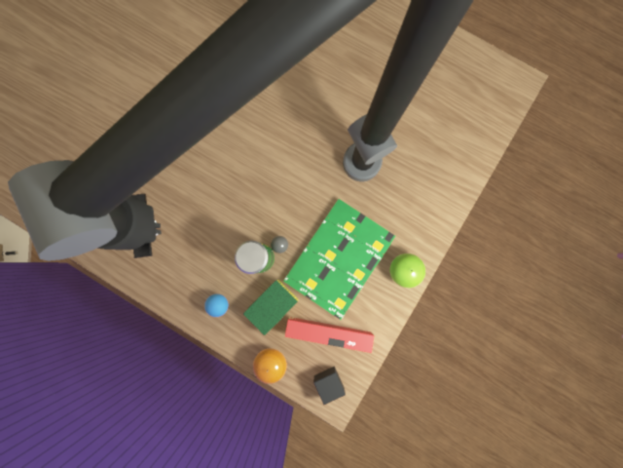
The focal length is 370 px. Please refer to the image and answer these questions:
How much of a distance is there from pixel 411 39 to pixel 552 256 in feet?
5.848

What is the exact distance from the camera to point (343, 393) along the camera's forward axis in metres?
0.762

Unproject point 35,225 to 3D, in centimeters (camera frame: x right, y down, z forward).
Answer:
(-23.9, -0.7, 31.7)

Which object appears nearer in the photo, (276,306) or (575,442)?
(276,306)

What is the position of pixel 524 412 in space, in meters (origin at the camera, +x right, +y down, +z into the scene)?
(0.992, 0.833, 1.706)

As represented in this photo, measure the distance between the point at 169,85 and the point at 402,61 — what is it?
256 mm

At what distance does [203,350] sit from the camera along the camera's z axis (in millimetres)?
1753

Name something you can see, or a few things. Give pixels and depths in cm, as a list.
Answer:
- cube [329, 385]: 76.4 cm
- book [339, 258]: 81.9 cm
- can [254, 257]: 71.7 cm
- box [329, 334]: 77.7 cm

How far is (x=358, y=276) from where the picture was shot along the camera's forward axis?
81.5 centimetres

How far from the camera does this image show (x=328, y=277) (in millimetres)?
816

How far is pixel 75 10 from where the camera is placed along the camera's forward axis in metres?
0.898

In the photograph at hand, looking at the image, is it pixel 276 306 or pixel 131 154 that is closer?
pixel 131 154

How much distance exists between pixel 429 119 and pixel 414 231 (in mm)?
267

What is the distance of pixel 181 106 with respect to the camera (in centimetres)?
26.5

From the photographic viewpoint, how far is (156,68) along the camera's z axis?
882 millimetres

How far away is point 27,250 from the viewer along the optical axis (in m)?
1.798

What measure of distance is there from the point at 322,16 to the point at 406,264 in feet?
1.974

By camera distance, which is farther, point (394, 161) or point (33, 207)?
point (394, 161)
